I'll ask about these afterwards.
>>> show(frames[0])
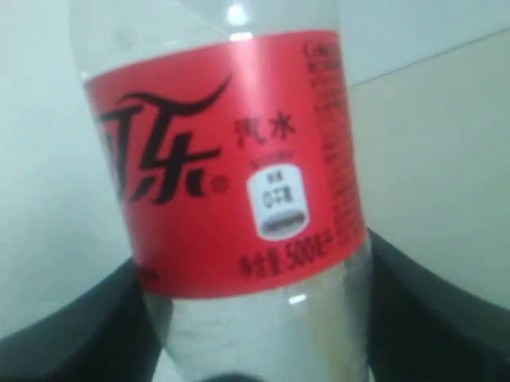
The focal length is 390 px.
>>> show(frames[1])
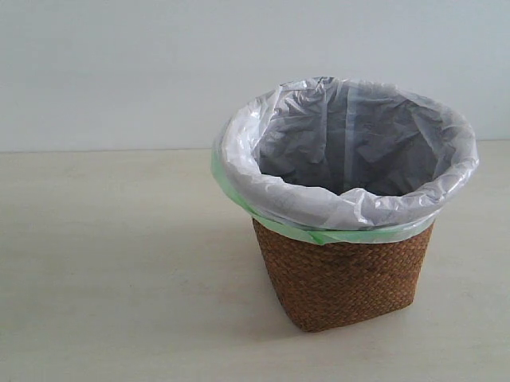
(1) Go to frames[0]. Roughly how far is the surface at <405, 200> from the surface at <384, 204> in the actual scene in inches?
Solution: roughly 1.2 in
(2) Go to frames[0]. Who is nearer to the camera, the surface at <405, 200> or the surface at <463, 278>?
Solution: the surface at <463, 278>
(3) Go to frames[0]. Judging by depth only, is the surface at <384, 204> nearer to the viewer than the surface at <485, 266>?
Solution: no
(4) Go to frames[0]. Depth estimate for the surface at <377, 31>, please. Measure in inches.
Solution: roughly 20.1 in
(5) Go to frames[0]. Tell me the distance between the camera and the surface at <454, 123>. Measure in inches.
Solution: roughly 20.0 in
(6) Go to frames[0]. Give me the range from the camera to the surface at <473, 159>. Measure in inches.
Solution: roughly 18.7 in
